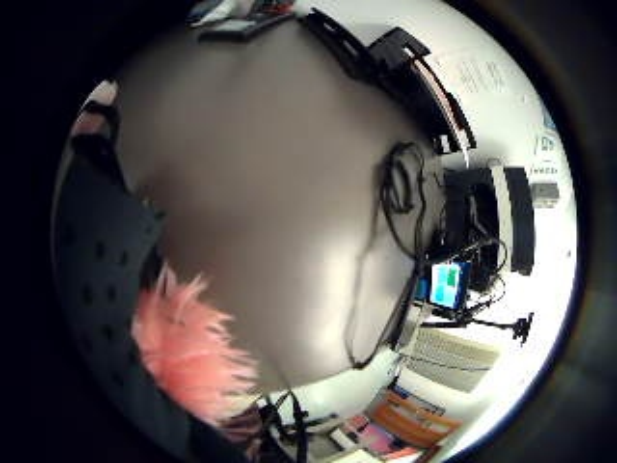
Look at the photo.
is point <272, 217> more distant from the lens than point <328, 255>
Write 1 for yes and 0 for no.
0
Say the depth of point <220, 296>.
3.7 in.
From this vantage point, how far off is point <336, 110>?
6.0 in.
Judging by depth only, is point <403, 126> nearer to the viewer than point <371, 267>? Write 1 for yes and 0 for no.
0
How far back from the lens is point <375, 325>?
7.2 in.
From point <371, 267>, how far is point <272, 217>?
5.4 in.
